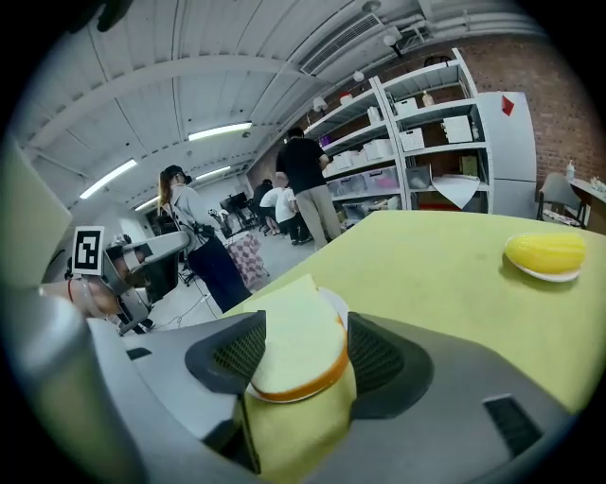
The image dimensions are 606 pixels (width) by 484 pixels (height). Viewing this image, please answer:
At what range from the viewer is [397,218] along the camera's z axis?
1.248 ft

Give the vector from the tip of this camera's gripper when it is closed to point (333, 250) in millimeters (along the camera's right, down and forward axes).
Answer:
(78, -32, 244)

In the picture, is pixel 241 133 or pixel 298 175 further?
pixel 241 133

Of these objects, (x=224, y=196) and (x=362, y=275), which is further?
(x=224, y=196)

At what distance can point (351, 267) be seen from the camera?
0.880 feet

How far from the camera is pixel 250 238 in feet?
5.418

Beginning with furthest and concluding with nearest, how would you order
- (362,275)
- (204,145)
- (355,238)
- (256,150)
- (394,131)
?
(256,150), (204,145), (394,131), (355,238), (362,275)

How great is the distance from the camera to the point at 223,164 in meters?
4.365

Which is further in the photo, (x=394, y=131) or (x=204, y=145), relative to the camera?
(x=204, y=145)

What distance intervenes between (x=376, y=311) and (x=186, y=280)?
3941 mm

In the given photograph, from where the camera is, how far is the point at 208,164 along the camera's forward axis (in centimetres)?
403.8

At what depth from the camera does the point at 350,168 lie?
1.929 meters

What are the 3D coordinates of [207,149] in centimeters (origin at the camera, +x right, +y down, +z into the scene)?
(-269.5, -258.3, 307.5)

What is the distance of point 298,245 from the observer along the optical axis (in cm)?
270.4

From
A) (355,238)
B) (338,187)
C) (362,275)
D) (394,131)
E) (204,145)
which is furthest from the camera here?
(204,145)

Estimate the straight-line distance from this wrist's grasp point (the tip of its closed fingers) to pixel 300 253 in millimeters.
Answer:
2262

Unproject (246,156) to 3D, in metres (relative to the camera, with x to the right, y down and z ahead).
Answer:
(-2.279, -3.376, 4.827)

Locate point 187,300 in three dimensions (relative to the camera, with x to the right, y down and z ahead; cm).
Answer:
(-212.0, 104.0, 204.6)

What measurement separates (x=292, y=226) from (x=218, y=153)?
11.933 feet

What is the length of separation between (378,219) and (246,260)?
1494mm

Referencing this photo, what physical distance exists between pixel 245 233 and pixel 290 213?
1032mm

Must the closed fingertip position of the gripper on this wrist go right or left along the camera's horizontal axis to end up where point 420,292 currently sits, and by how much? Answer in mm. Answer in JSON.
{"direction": "right", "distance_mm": 166}

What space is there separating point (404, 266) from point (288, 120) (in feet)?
14.133

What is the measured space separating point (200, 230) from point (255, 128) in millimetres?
3754

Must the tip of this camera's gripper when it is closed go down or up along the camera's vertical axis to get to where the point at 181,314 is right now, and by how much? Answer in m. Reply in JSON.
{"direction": "down", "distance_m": 1.091}

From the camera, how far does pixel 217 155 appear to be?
12.175ft

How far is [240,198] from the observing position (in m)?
5.372
